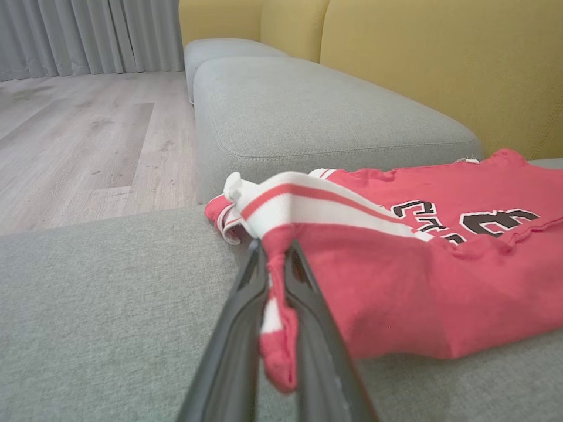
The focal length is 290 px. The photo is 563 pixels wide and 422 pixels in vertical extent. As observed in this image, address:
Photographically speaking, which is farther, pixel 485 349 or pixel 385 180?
pixel 385 180

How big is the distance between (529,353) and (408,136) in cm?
46.4

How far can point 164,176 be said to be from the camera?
108.6 centimetres

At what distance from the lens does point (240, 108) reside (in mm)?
601

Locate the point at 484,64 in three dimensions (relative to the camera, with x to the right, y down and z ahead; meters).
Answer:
(0.433, -0.312, 0.617)

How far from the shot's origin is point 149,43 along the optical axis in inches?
111.80

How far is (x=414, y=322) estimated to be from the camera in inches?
4.61

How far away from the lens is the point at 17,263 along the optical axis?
19.7 centimetres

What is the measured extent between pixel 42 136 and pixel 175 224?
1637mm

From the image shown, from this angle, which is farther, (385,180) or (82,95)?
(82,95)

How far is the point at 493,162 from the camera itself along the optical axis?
0.383 m

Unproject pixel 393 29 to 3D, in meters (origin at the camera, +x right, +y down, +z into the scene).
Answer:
(0.339, -0.550, 0.882)

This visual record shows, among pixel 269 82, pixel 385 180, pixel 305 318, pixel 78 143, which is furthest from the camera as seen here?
pixel 78 143

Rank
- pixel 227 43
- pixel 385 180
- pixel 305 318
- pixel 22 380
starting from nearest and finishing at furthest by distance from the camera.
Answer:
pixel 305 318 → pixel 22 380 → pixel 385 180 → pixel 227 43

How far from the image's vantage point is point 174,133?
1.466m

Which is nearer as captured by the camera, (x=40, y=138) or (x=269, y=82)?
(x=269, y=82)

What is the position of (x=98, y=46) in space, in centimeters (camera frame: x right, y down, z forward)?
(-176.0, -158.6, 270.8)

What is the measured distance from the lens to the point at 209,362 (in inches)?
2.31

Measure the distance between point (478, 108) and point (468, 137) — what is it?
10.9 centimetres

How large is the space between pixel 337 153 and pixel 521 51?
1.380ft

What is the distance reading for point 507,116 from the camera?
581 mm

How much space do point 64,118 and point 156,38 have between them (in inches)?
66.08

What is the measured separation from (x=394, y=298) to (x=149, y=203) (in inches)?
37.00
